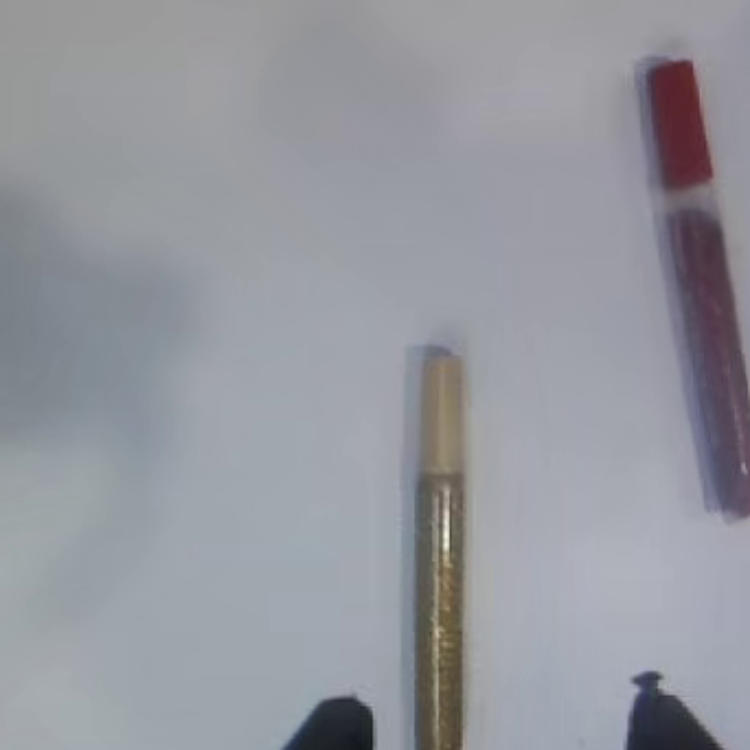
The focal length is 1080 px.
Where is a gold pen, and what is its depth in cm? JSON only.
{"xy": [439, 566], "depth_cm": 30.1}
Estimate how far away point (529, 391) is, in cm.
30.8
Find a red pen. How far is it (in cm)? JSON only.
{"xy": [700, 308], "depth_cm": 30.4}
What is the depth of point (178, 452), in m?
0.294
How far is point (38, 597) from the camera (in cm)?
29.5
